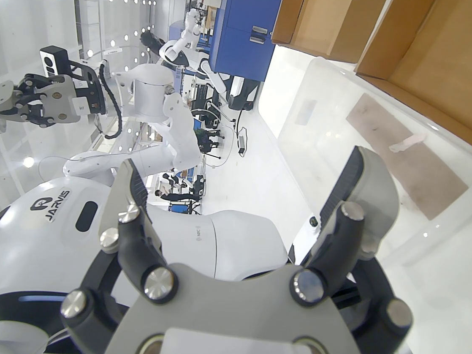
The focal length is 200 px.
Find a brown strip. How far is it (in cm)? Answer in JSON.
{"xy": [432, 185], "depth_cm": 25.1}
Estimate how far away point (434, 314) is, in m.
0.22
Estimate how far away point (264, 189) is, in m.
2.03
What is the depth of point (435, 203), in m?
0.24
